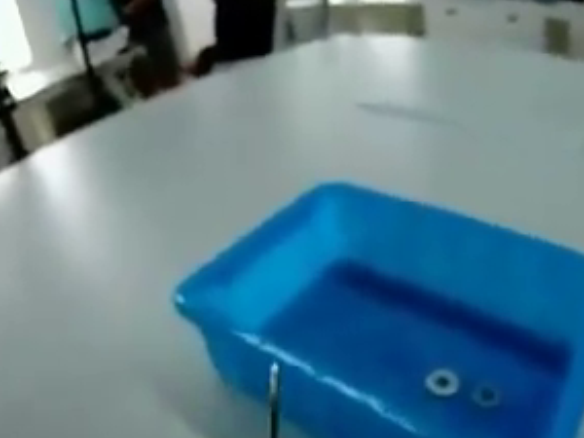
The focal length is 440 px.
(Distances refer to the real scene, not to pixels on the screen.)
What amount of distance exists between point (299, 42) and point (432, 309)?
1710 mm

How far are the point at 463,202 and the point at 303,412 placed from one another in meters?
0.224

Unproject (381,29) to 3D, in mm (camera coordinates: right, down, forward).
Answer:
(699, -1481, 3122)

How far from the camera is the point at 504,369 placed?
18.6 centimetres

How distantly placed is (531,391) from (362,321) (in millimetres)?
97

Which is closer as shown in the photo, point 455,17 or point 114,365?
point 114,365

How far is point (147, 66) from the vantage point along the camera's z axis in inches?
92.31

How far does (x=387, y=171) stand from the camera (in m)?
0.386

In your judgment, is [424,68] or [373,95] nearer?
[373,95]

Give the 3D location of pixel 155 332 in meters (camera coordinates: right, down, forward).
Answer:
(-0.082, 0.067, 0.246)

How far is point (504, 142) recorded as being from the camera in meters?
0.415

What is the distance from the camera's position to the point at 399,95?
58.6 cm

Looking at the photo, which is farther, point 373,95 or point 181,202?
point 373,95

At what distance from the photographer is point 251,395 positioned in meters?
0.196

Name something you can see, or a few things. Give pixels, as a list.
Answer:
- tweezers [272, 408]

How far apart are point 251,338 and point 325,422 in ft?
0.152

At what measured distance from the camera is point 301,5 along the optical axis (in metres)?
1.662

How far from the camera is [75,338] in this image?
0.819 ft
